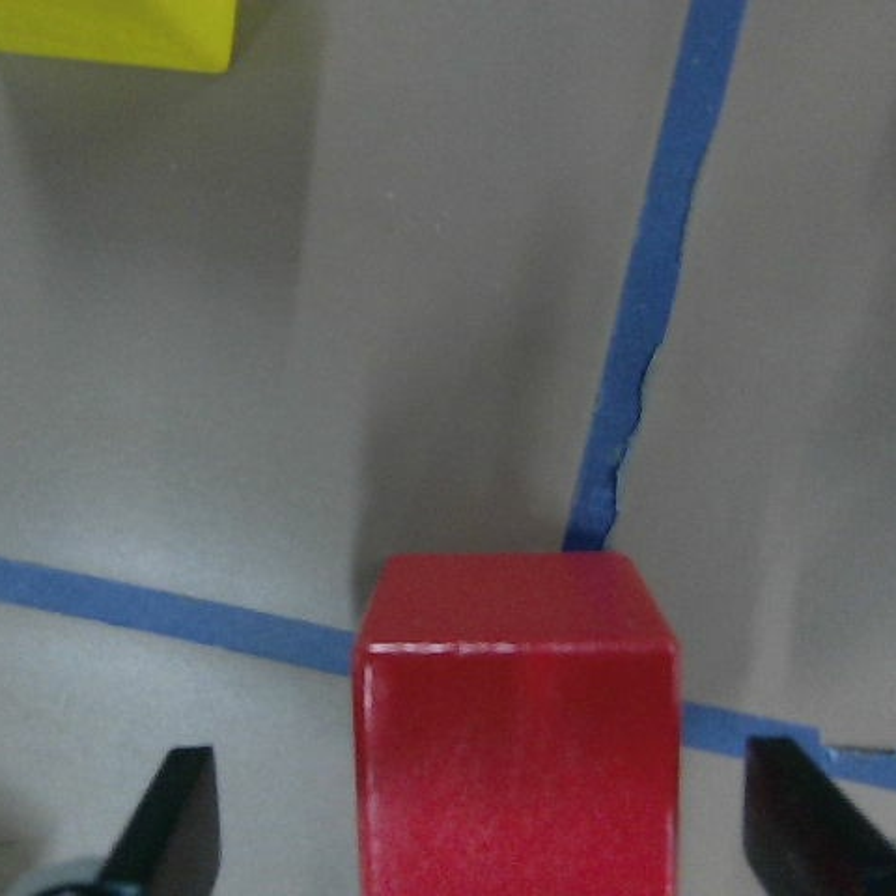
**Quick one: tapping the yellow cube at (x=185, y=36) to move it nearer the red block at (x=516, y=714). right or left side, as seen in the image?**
left

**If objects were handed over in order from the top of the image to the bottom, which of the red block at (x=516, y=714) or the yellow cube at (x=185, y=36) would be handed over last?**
the red block

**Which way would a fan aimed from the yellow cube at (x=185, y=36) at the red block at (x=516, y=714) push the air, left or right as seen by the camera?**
right

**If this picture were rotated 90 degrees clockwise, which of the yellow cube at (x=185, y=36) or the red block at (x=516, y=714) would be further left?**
the red block

